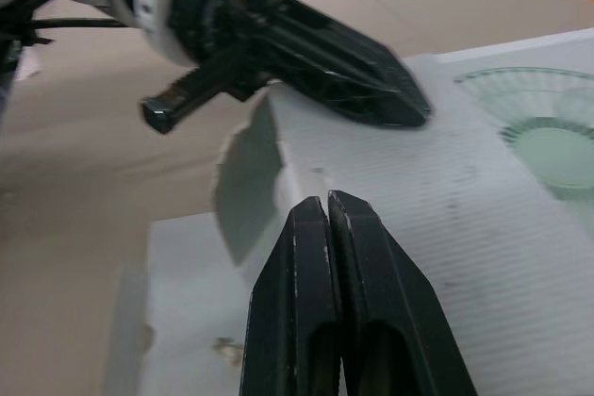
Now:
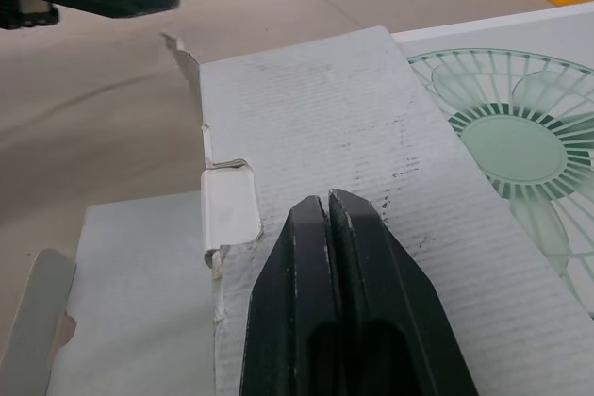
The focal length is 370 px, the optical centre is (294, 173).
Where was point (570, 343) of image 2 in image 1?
out of view
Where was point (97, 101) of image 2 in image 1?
hidden
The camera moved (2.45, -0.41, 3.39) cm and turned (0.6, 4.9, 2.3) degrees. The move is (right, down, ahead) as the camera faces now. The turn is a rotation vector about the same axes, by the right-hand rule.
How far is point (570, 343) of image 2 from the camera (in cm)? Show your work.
Same point in image 1: out of view, so can't triangulate
Depth ≈ 7.8 cm
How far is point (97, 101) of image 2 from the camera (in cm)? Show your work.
Same point in image 1: hidden, so can't triangulate
Depth ≈ 27.8 cm
